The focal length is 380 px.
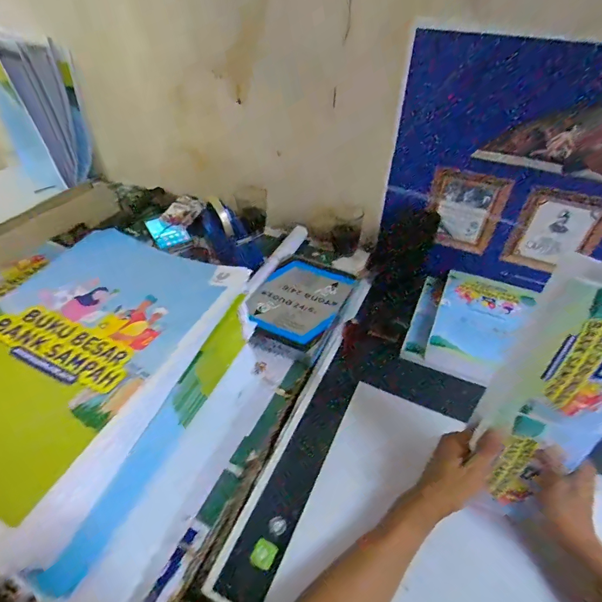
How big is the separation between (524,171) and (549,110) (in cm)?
8.3

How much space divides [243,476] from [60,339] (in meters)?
0.262

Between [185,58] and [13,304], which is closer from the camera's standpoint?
[13,304]

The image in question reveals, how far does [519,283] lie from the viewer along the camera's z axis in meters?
0.712

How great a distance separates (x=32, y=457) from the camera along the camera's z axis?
417mm

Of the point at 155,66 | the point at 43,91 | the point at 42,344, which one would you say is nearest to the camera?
the point at 42,344

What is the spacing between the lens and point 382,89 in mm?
625

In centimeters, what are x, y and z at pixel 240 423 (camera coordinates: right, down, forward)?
(-8.2, 16.6, 52.1)

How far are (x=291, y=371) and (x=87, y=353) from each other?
0.927 ft

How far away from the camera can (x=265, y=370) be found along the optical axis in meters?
0.574

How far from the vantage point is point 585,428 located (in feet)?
1.270

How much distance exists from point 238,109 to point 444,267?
0.503m

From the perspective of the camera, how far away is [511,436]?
417 millimetres

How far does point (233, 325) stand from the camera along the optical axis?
484mm

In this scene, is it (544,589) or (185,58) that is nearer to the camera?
(544,589)

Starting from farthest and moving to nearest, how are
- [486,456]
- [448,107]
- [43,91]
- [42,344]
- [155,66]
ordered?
[43,91]
[155,66]
[448,107]
[486,456]
[42,344]

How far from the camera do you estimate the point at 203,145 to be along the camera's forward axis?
0.797 metres

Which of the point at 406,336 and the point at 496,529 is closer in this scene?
the point at 496,529

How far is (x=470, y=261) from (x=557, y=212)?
163 mm

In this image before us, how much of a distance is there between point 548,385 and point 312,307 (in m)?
0.346

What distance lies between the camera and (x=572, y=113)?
0.470 metres

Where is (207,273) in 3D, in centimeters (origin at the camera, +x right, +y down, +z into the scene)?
(-11.3, -3.3, 46.3)

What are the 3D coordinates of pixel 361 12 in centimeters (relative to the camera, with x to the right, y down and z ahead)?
(9.0, -43.0, 57.3)
